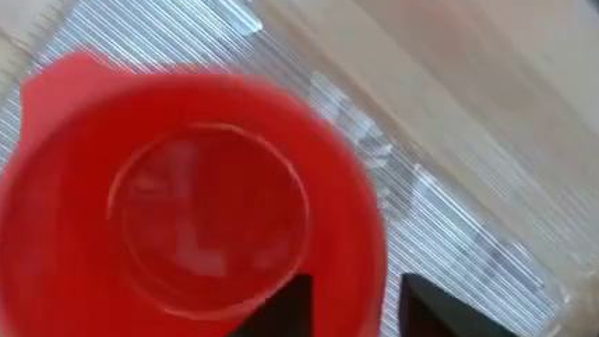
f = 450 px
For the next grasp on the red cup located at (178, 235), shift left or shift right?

left

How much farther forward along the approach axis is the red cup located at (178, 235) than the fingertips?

3.1 centimeters

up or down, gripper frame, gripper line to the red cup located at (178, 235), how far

up 0.2 centimeters

